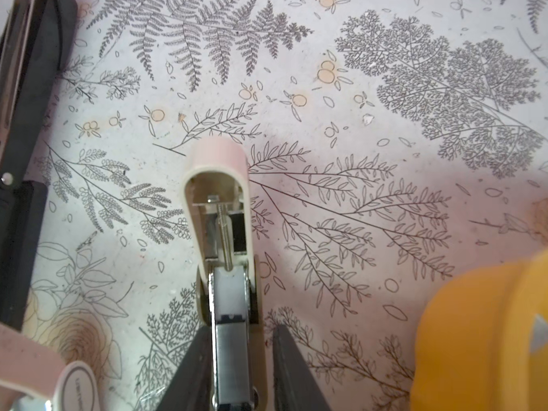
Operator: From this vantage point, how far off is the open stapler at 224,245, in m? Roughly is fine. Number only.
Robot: 0.11
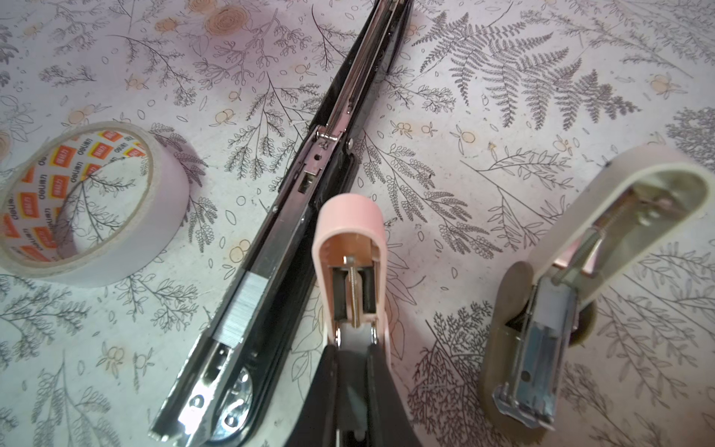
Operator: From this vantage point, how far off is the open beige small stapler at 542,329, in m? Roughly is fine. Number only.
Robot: 0.10
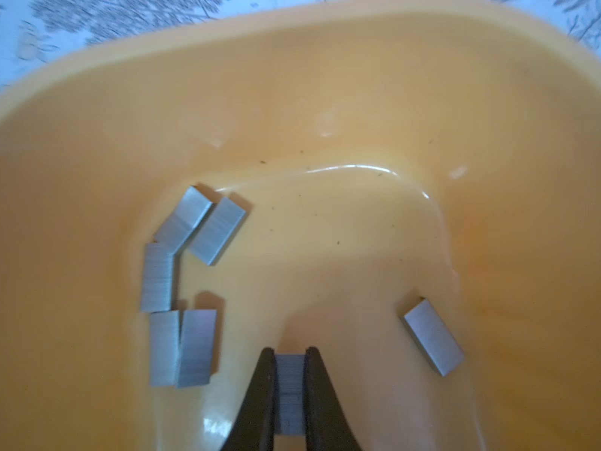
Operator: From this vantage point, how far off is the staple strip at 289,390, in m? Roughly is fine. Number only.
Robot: 0.09
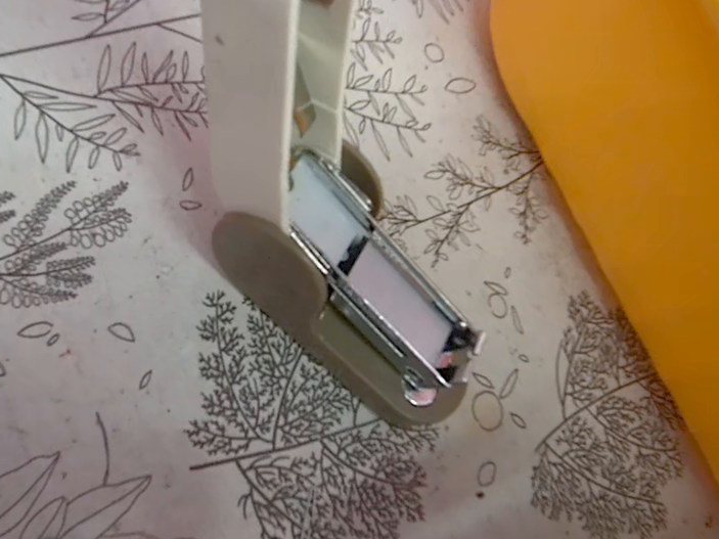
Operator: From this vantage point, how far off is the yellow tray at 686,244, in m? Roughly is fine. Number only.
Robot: 0.18
